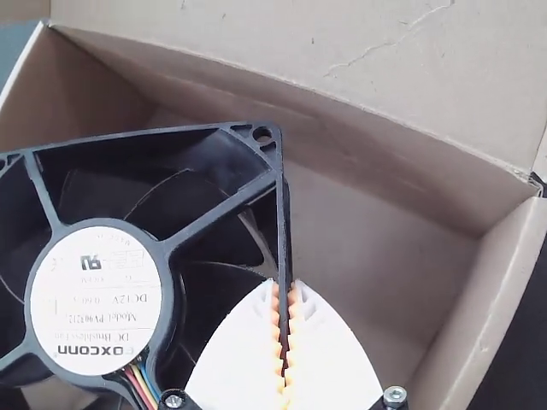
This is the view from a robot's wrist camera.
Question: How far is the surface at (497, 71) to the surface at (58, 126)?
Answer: about 16.5 centimetres

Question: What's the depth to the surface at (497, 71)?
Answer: about 9.1 centimetres

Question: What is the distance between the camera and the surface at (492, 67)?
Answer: about 9.1 centimetres

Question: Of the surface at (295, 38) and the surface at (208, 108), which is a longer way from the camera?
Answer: the surface at (208, 108)

